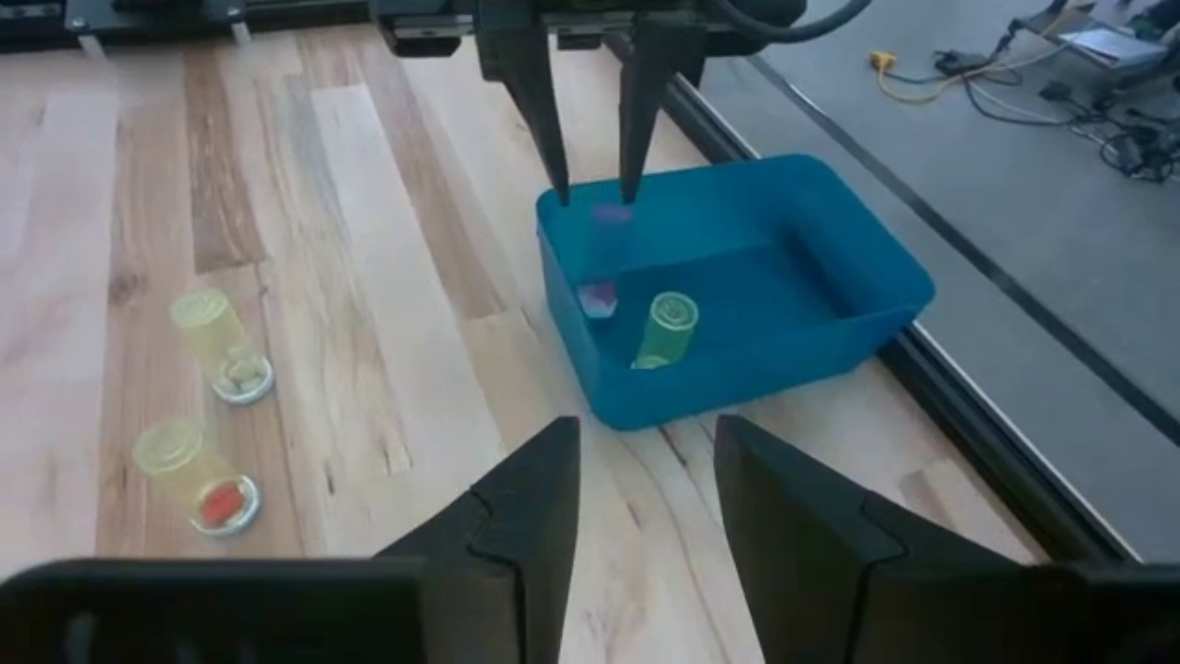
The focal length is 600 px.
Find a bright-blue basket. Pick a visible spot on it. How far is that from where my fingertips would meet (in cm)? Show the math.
Where the fingertips would meet: at (649, 437), depth ≈ 10.9 cm
Bright-blue basket: at (756, 237), depth ≈ 40.1 cm
Ahead = object depth - fingertip depth = 40.1 - 10.9 = 29.2 cm
Right of the fingertips ≈ 10.0 cm
Down from the fingertips ≈ -8.4 cm
Distance = √(ahead² + right² + down²) = √(29.2² + 10.0² + (-8.4)²) = 32.0 cm
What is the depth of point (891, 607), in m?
0.055
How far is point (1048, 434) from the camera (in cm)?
137.3
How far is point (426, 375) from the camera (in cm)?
31.9
